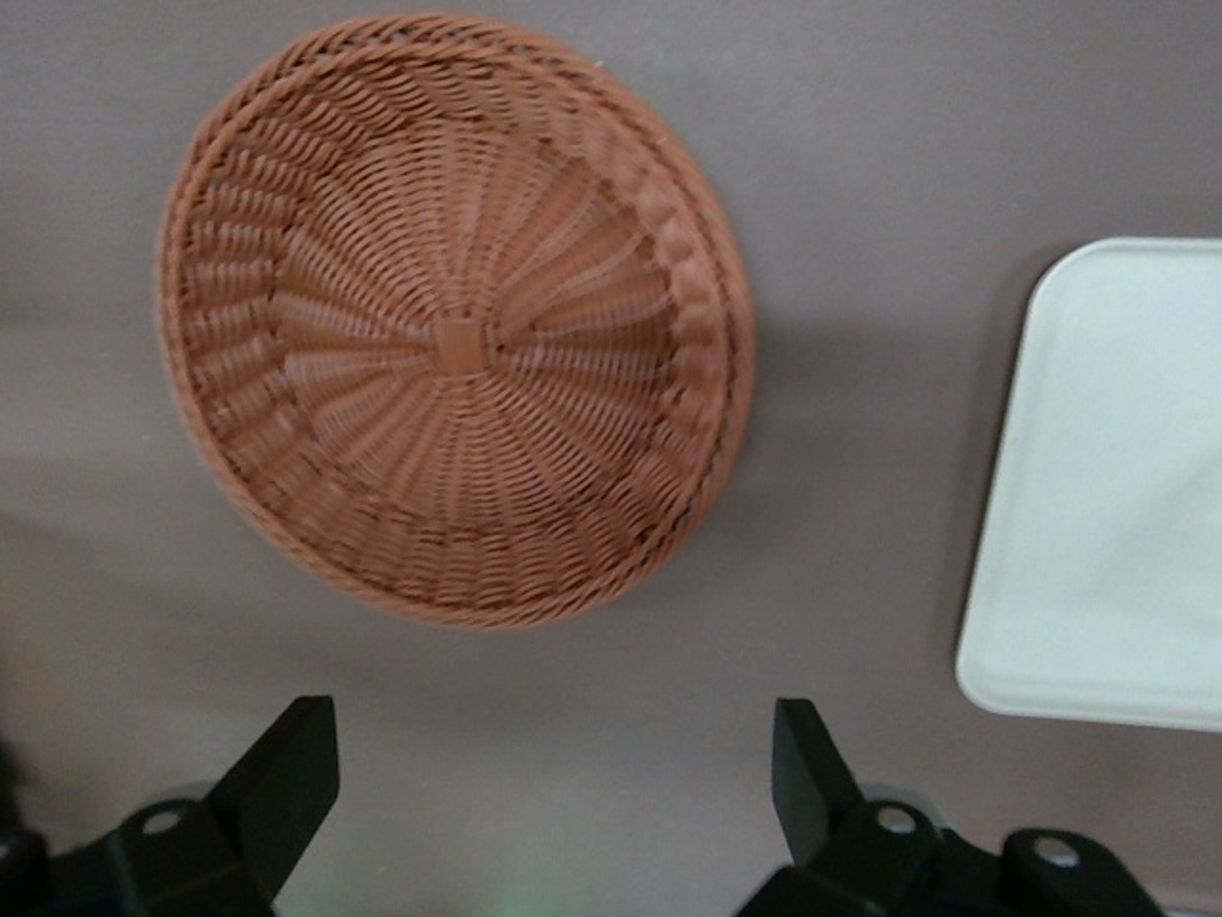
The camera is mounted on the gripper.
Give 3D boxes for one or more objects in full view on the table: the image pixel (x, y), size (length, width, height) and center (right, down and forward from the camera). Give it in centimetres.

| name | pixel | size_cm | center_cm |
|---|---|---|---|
| brown wicker basket | [451, 314] | [28.0, 27.7, 6.0] | [-7.5, -5.5, 37.7] |

